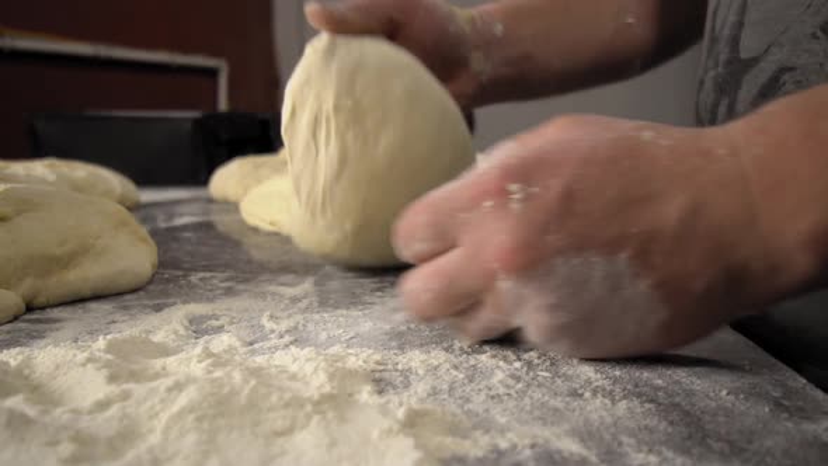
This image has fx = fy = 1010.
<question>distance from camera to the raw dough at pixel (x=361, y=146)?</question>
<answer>about 68.2 cm</answer>
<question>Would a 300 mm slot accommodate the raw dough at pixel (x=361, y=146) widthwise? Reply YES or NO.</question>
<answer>YES</answer>
